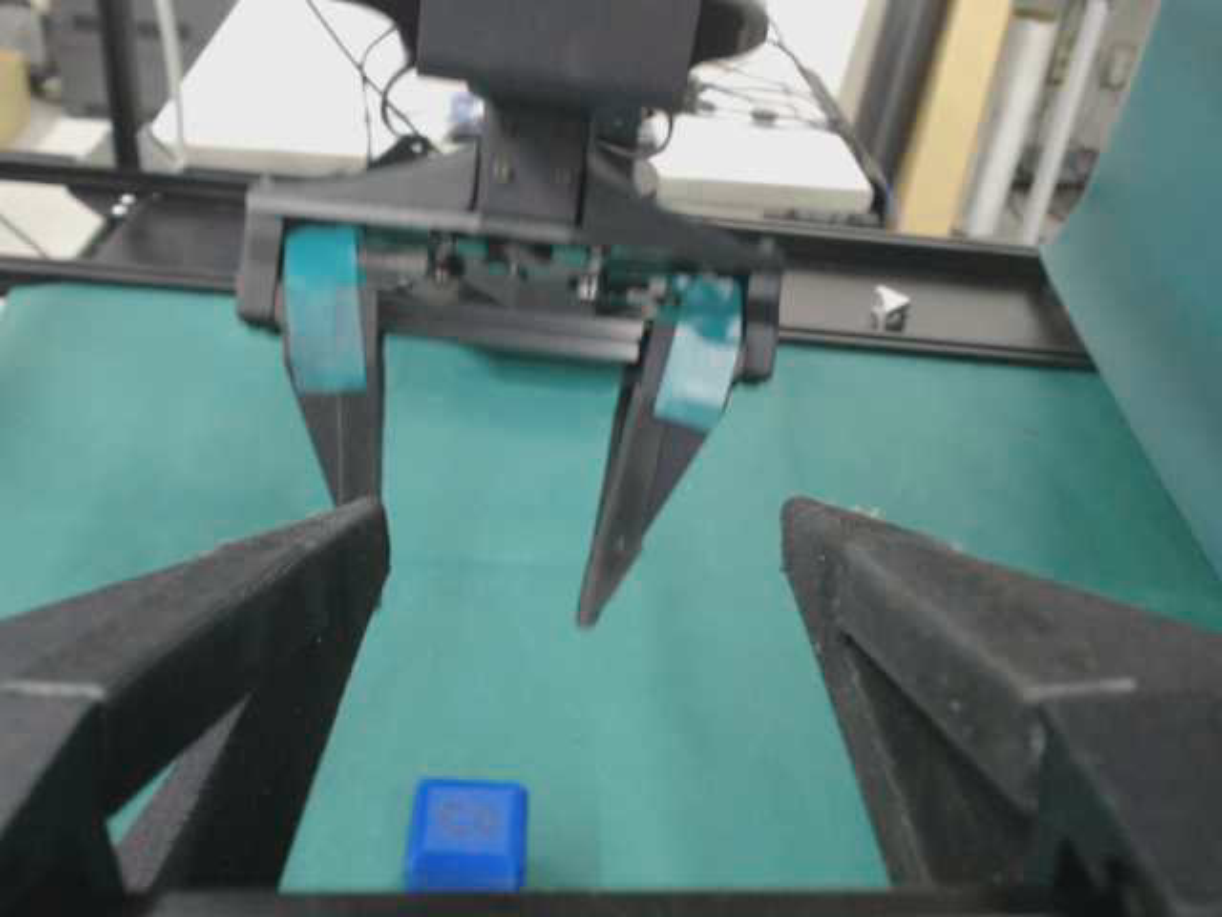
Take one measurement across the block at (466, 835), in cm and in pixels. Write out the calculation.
Physical size ≈ 3.8 cm
Endpoints: (409, 835), (526, 835)
Apparent size = 526 - 409 = 117 px
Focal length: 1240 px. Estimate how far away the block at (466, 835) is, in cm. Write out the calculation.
Depth = focal length × physical size / apparent size = 1240 × 3.8 / 117 = 40.3 cm
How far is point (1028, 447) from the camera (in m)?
0.730
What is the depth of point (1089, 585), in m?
0.633
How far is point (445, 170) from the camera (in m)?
0.279
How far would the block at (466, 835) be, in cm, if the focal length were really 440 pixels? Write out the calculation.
Depth = focal length × physical size / apparent size = 440 × 3.8 / 117 = 14.3 cm
